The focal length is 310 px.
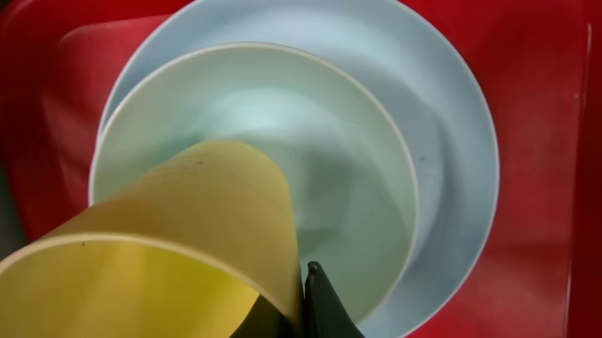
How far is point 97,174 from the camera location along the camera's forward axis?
0.437ft

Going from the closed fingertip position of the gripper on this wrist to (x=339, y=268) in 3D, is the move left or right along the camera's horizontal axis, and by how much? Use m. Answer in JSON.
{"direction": "right", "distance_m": 0.021}

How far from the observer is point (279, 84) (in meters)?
0.142

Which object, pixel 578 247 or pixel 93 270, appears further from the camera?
pixel 578 247

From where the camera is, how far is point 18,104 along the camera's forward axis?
0.483 feet

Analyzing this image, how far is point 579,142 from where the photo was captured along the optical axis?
0.502 ft

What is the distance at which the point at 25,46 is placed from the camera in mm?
143

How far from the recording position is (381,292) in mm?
157

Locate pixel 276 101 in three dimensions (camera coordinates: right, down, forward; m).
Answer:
(-0.012, -0.033, 0.147)

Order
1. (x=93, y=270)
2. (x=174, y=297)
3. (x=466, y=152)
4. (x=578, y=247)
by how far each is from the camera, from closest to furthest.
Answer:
(x=93, y=270) → (x=174, y=297) → (x=466, y=152) → (x=578, y=247)

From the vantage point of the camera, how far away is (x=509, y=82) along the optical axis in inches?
5.81

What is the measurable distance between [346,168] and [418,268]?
0.214ft

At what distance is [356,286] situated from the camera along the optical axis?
0.161 m

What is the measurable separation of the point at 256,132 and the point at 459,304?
0.150 meters

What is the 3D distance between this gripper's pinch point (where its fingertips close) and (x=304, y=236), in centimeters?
6.8

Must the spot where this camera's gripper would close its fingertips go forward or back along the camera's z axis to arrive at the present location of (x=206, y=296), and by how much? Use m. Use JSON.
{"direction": "forward", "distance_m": 0.028}

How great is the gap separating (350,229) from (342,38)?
93mm

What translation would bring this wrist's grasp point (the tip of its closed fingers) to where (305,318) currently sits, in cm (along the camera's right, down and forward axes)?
(0.2, 0.2, -2.2)

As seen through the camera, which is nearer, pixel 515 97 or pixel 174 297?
pixel 174 297

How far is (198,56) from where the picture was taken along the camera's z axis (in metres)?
0.127

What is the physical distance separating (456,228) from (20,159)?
21.9 centimetres

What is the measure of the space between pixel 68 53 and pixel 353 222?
166mm

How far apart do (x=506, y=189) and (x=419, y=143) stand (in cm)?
5.9

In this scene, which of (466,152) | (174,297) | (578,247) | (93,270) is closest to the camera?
(93,270)

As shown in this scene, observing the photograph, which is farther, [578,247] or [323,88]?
[578,247]

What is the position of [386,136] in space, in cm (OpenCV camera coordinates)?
(4.1, -1.6, 14.7)

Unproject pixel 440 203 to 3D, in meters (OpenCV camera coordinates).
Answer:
(0.069, 0.016, 0.150)
